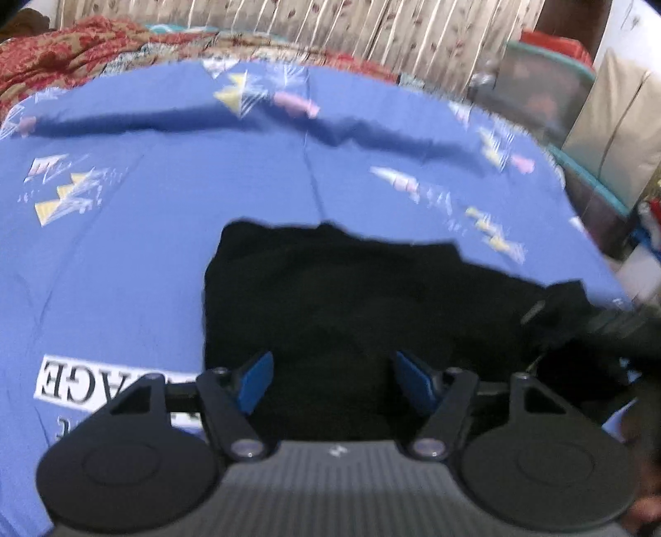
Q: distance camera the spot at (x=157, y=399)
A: 7.3 cm
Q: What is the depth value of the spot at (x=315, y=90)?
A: 48.4 cm
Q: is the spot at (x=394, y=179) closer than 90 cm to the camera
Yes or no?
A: yes
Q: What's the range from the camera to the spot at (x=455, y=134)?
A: 58.9 cm
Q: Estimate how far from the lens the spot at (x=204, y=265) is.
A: 23.4 cm
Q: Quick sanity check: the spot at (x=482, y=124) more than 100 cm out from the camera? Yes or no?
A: no
